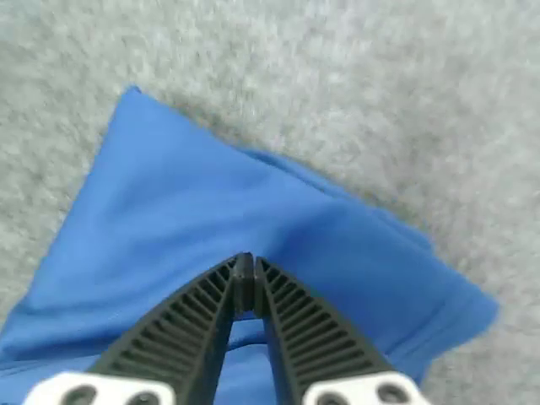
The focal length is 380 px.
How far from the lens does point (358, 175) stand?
0.205 metres

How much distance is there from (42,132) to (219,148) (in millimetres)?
87

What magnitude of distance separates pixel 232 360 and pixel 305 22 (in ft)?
0.588

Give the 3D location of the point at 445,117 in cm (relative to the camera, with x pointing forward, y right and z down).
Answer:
(21.8, 9.5, -4.9)

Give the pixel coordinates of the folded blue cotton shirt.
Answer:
(253, 212)

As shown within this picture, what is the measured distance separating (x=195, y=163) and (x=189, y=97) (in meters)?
0.044

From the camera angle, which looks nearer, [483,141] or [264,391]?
[264,391]

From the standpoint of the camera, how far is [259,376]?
0.171 m

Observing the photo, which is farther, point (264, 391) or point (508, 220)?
point (508, 220)

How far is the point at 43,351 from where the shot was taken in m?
0.161

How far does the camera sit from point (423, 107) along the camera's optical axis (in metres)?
0.217

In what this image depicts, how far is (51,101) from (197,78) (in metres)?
0.071

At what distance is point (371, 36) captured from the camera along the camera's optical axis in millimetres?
217

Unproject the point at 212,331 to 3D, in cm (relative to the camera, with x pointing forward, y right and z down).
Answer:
(9.5, -1.7, 3.2)

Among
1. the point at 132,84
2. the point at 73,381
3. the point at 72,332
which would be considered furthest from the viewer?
the point at 132,84

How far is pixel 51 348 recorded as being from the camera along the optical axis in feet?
0.529

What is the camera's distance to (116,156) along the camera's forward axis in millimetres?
174

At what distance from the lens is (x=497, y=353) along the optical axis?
20.6 cm
